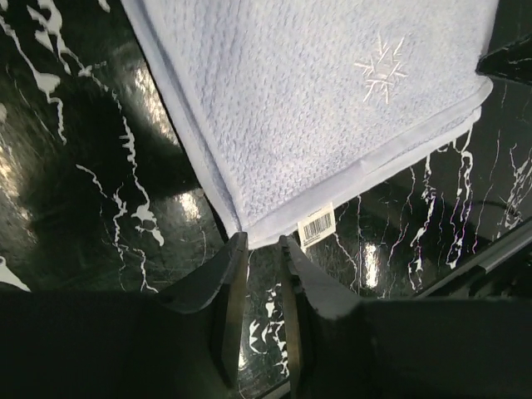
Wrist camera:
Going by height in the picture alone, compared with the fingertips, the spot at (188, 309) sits lower.
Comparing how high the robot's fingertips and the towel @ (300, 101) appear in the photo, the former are lower.
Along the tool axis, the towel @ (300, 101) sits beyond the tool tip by 3.2 in.
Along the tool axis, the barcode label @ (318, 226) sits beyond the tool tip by 2.2 in.
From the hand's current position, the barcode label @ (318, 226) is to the right.
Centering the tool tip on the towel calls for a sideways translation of 0.8 in right.
